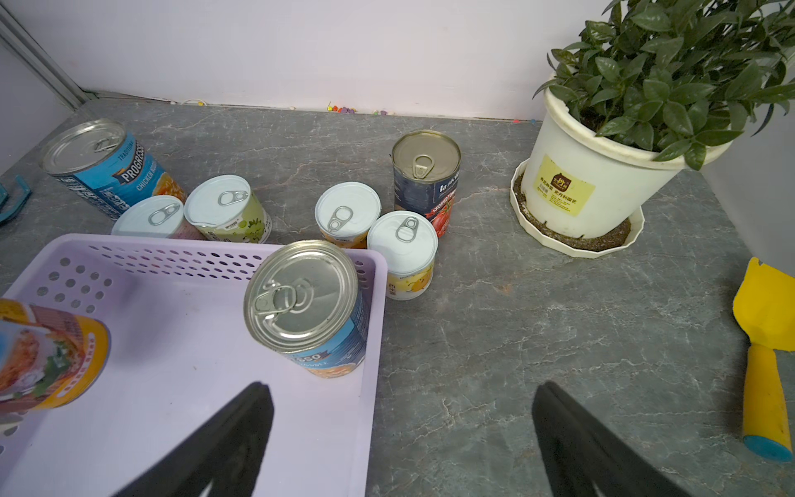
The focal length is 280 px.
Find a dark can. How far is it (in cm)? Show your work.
Position in the image: (426, 154)
Opposite edges: (417, 213), (430, 130)
Size in pixels = √((430 - 417)² + (213 - 130)²) = 84 px
Real size ≈ 8.9 cm
Depth = focal length × real size / size in pixels = 280 × 8.9 / 84 = 29.7 cm
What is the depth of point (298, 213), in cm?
39.5
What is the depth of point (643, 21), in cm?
20.8
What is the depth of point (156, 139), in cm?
48.6
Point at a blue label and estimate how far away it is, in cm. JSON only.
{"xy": [332, 359], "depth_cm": 22.5}
